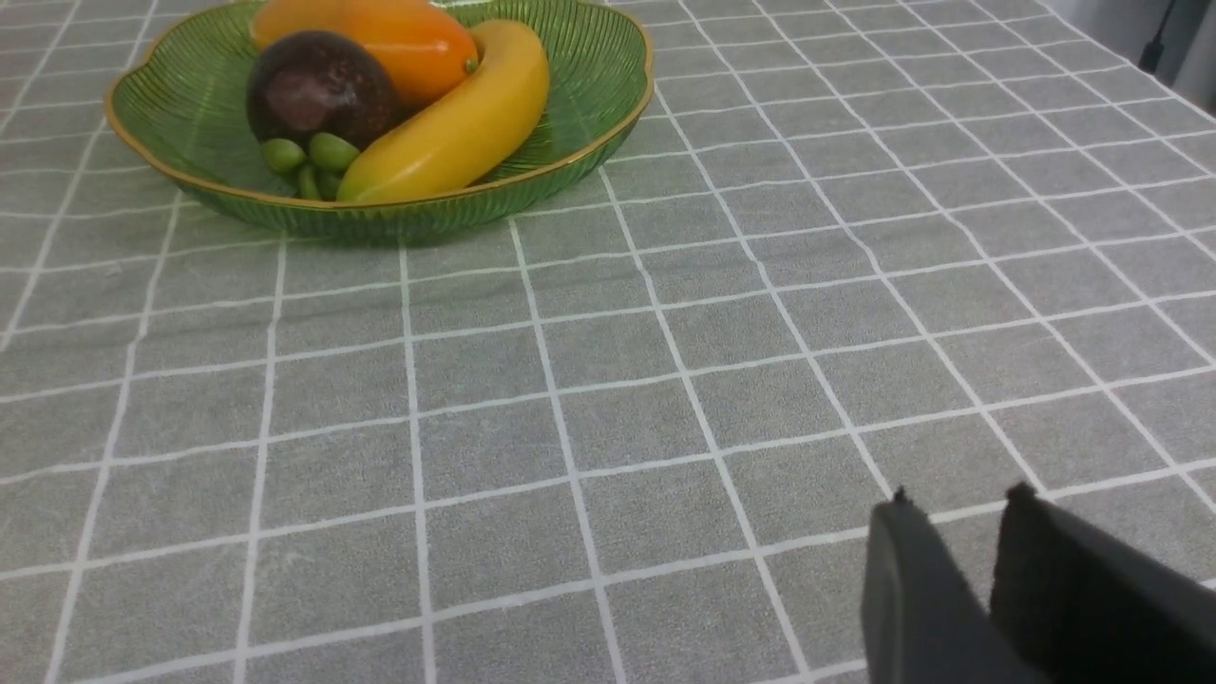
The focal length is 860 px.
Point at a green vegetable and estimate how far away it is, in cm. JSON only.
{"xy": [331, 153], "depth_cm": 36.2}
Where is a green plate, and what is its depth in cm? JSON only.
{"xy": [175, 103], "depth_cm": 41.2}
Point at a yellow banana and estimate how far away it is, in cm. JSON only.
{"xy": [441, 150], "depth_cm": 37.2}
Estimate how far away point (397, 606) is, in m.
0.24
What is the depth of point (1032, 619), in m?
0.10
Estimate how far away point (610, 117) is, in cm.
43.5
